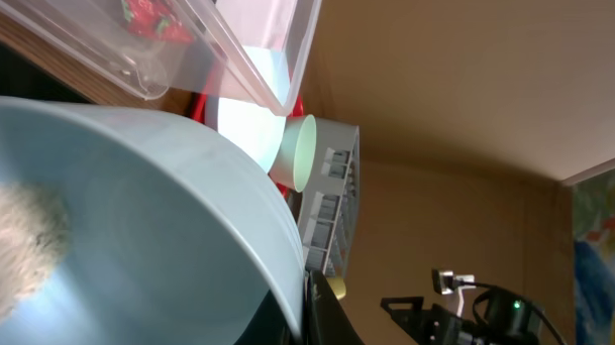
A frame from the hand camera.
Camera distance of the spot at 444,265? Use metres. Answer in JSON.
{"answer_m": 0.951}
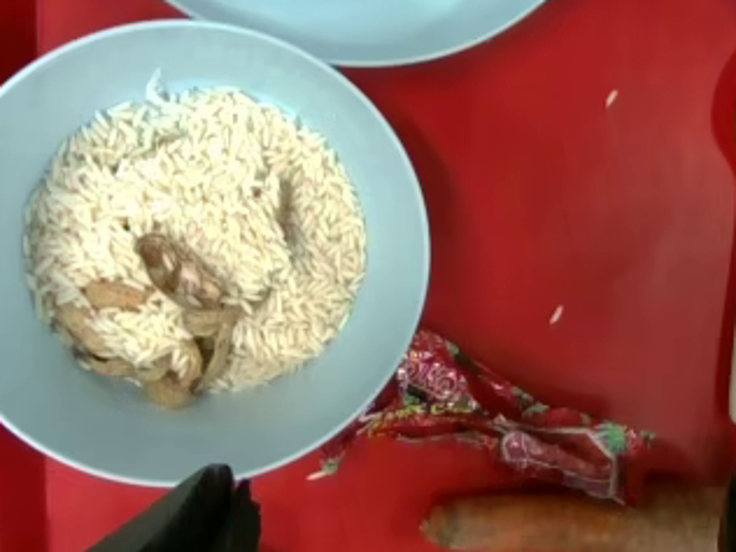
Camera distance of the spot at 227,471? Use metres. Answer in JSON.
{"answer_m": 0.096}
